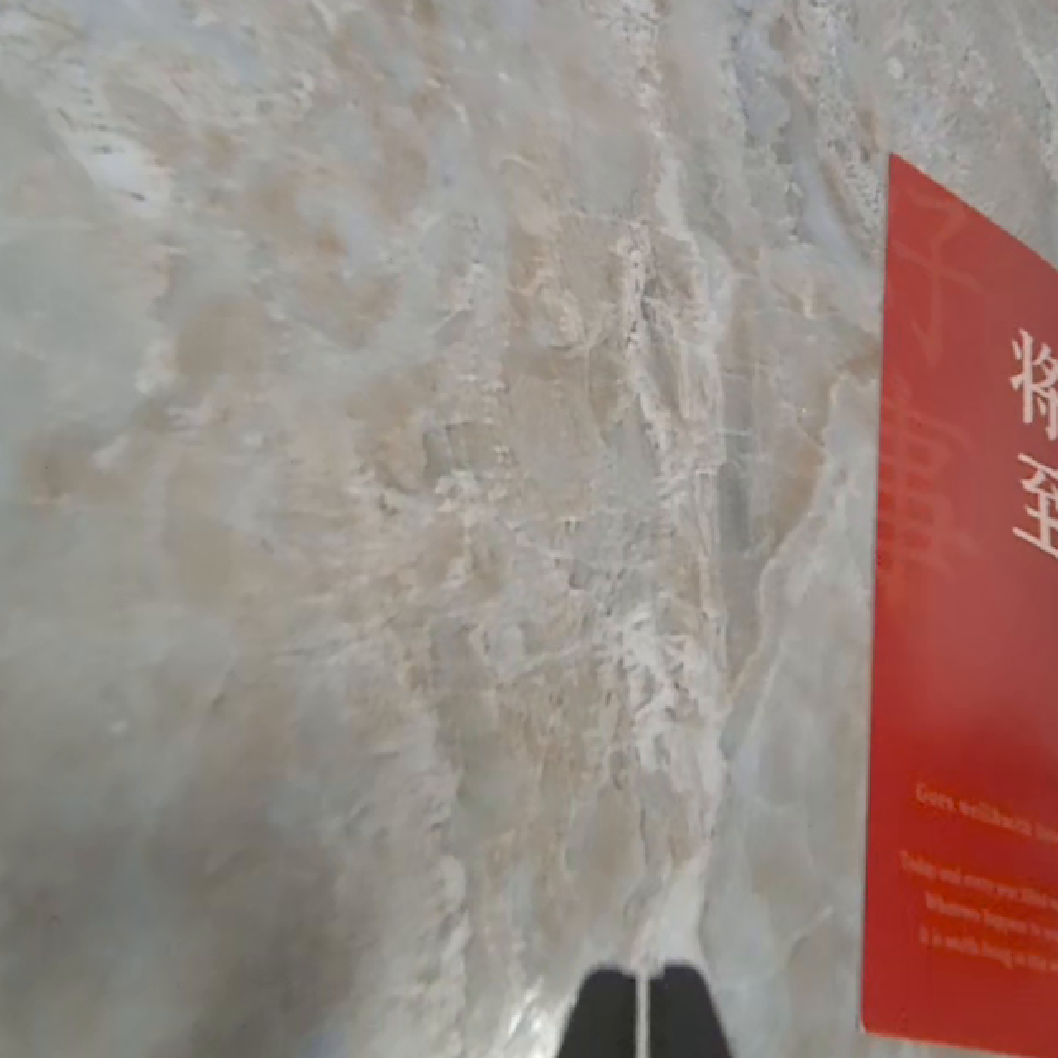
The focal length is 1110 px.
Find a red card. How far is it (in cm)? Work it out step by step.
Location: (1027, 784)
Opposite edges: (1034, 255), (1034, 1057)
Size in the image = 1057 - 255 = 802 px
Real size ≈ 14.4 cm
Distance from the camera = focal length · real size / size in the image = 1110 · 14.4 / 802 = 19.9 cm
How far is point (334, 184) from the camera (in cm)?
13.9
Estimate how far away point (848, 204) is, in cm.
20.6
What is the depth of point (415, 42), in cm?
15.3
